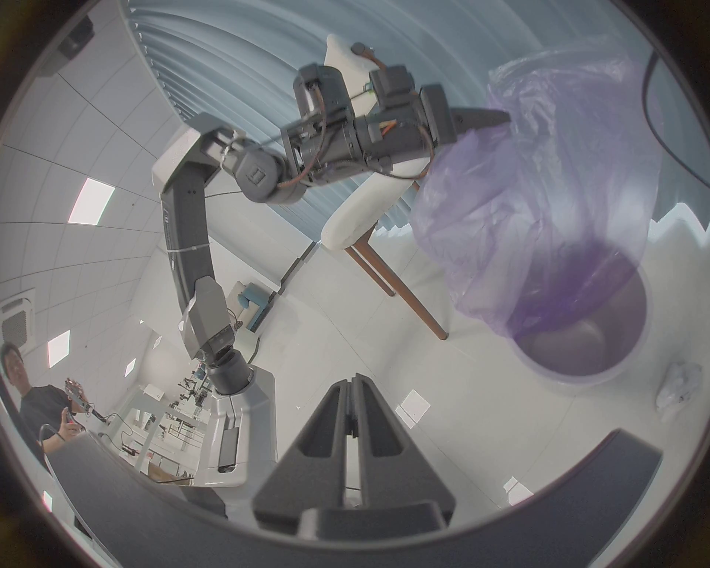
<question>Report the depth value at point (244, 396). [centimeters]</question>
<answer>31.0 centimeters</answer>
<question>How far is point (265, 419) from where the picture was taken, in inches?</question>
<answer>11.7 inches</answer>
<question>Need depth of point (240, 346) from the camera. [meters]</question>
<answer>2.251 meters</answer>
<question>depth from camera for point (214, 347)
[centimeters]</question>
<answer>28.9 centimeters</answer>
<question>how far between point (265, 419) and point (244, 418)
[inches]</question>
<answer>1.6 inches</answer>
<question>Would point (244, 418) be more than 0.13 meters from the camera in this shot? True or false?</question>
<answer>True</answer>
